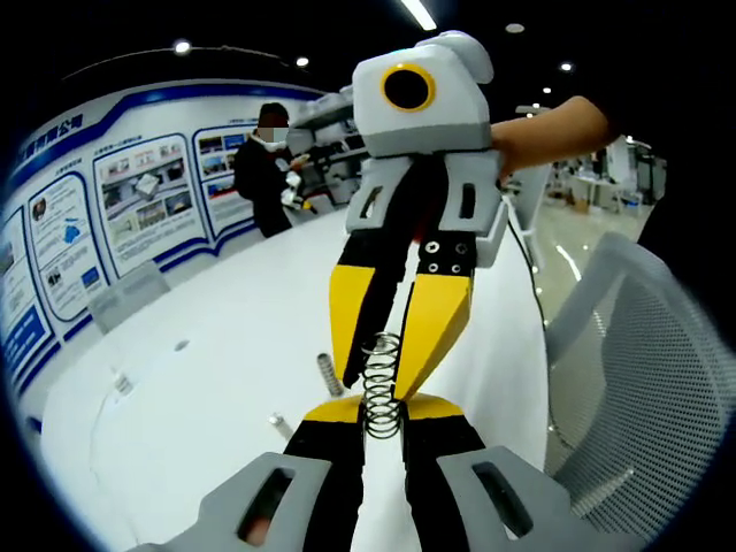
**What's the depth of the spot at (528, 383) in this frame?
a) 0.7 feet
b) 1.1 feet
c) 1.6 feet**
a

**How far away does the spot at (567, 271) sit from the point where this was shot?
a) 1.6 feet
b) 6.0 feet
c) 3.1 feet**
b

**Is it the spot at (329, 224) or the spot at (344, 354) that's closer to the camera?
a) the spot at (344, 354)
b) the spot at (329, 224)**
a

